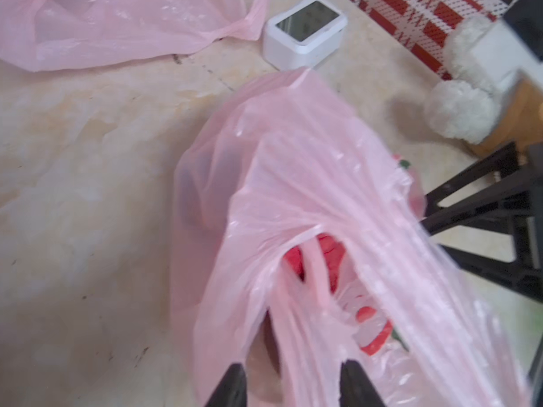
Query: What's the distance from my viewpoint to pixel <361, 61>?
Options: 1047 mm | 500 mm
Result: 500 mm
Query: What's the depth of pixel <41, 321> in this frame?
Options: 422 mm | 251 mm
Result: 251 mm
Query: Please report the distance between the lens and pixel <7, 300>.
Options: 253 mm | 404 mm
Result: 253 mm
